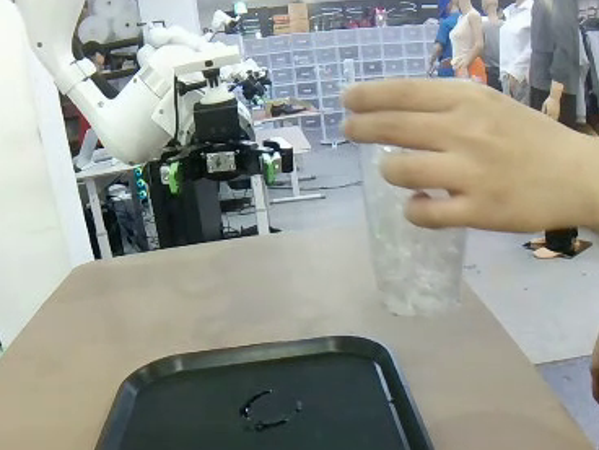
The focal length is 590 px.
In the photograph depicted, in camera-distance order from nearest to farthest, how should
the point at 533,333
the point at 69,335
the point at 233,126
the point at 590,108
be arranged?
the point at 233,126 → the point at 69,335 → the point at 533,333 → the point at 590,108

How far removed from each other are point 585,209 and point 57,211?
5.998 ft

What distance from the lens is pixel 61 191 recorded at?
6.148ft

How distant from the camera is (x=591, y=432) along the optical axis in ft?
5.49

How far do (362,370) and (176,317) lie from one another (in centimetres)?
27.9

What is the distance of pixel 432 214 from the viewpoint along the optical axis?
0.31 metres

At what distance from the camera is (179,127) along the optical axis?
0.66 metres

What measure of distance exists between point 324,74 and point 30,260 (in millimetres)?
4512

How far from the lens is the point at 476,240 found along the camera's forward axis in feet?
11.87

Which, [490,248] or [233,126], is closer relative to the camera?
[233,126]

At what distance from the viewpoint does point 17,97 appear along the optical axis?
1737 millimetres

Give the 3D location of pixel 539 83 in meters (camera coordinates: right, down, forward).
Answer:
(1.354, -0.819, 3.125)

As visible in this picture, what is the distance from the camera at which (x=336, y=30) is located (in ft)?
19.00

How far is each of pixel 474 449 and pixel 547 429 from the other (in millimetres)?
60

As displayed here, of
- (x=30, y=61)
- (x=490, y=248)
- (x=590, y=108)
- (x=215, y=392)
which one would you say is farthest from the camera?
(x=590, y=108)

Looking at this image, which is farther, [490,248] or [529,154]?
[490,248]

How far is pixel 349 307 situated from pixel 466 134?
391 mm

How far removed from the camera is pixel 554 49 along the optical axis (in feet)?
9.39

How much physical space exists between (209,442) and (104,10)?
22.333 ft

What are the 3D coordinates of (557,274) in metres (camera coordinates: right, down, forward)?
(1.372, 0.227, 2.950)

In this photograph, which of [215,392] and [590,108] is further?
[590,108]

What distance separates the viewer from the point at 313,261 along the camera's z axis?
0.83 m

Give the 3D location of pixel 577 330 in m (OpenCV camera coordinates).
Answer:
(1.210, 0.417, 2.359)
